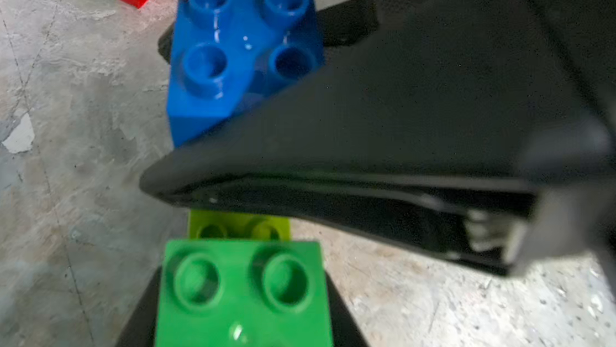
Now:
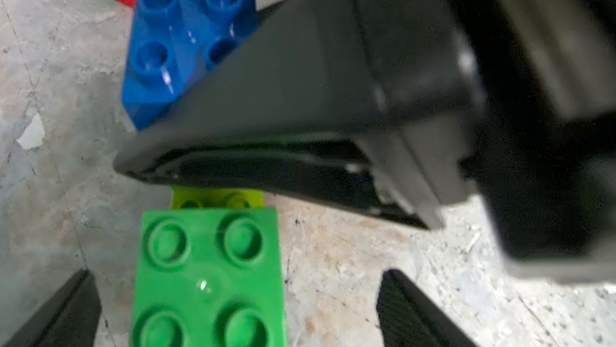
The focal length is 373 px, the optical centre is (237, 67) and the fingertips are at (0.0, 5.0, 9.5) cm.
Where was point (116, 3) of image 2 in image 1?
[117, 0]
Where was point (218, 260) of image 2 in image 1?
[256, 303]
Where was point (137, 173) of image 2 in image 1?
[165, 194]
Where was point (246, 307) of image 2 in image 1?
out of view
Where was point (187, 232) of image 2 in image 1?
[219, 268]
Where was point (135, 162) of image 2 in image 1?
[168, 183]
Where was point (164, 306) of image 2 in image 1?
out of view
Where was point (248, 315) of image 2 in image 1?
out of view
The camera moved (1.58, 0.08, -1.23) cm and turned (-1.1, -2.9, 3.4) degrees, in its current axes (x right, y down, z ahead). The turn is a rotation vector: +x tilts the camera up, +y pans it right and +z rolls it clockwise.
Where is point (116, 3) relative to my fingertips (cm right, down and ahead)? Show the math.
Match in image 1: (117, 0)
Lens distortion: small
Corrected for the turn = (117, 0) rotated by (1.1, 2.9, -3.4) degrees = (133, 0)
Disparity in x = 133 − 116 = 17 px
Pixels from centre = 133 − 237 = -104 px
Depth = (focal length × move right − pixels from centre × move ahead) / disparity = (373 × 1.58 − (-104) × (-1.23)) / 17 = (589.34 − 127.92) / 17 = 461.42 / 17 = 27.1 cm
Right of the camera ≈ -8.8 cm
Down from the camera ≈ -4.4 cm
Offset = (right, down, depth) − fingertips = (-8.8, -4.4, 27.1) − (0.0, 5.0, 9.5) = (-8.8, -9.4, 17.6) cm
If I closed now, would that point be between the fingertips? no
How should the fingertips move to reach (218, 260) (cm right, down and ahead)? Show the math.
Match in image 1: (256, 303)
Lens distortion: small
Corrected for the turn = (256, 303) rotated by (1.1, 2.9, -3.4) degrees = (288, 292)
Disparity in x = 288 − 218 = 70 px
Pixels from centre = 288 − 237 = 51 px
Depth = (focal length × move right − pixels from centre × move ahead) / disparity = (373 × 1.58 − 51 × (-1.23)) / 70 = (589.34 − (-62.73)) / 70 = 652.07 / 70 = 9.3 cm
Right of the camera ≈ -0.5 cm
Down from the camera ≈ 4.5 cm
Offset = (right, down, depth) − fingertips = (-0.5, 4.5, 9.3) − (0.0, 5.0, 9.5) = (-0.5, -0.5, -0.2) cm
If I closed now, would that point be between the fingertips? yes
